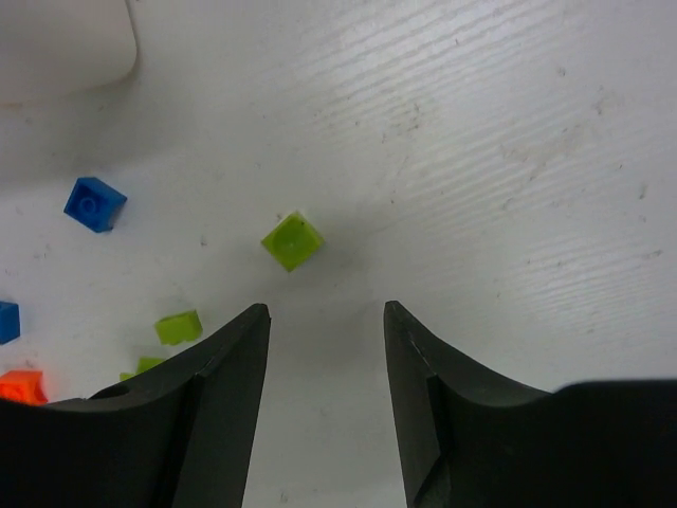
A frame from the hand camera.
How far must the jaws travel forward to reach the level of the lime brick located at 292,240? The lime brick located at 292,240: 2.5 centimetres.
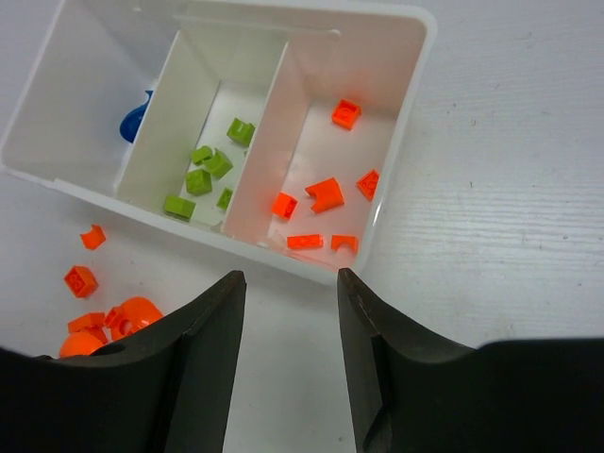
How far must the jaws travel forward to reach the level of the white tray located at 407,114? The white tray located at 407,114: 7.0 centimetres.
